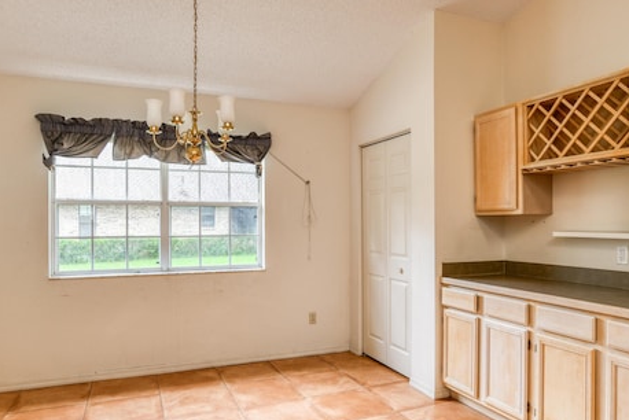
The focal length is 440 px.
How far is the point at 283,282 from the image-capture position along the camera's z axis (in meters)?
4.43

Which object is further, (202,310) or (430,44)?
(202,310)

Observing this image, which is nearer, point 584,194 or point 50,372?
point 584,194

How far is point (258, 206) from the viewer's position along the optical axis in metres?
4.41

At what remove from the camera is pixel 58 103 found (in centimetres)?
378

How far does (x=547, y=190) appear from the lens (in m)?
3.16

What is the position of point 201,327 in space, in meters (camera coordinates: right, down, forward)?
(-1.05, 1.09, 4.14)

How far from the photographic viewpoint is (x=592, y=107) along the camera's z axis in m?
2.68

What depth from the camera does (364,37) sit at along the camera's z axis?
3632 mm

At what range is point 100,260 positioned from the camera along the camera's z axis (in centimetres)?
392

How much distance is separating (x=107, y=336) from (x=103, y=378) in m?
0.35

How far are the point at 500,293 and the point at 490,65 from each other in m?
1.85

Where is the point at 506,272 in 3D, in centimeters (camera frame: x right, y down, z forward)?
(153, 50, 351)

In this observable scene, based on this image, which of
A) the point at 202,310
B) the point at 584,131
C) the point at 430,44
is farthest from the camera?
the point at 202,310

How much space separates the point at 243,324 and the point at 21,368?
1817 millimetres

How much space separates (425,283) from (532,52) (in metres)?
1.94

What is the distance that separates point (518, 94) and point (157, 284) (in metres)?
3.43

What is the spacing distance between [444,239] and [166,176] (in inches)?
98.7

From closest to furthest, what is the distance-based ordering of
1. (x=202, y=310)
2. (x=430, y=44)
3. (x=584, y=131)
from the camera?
(x=584, y=131) → (x=430, y=44) → (x=202, y=310)

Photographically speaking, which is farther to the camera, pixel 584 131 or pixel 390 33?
pixel 390 33

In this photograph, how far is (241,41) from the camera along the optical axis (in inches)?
140

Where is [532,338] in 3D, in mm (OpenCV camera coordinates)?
(1306, 770, 2623)

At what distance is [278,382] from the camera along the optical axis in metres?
3.76
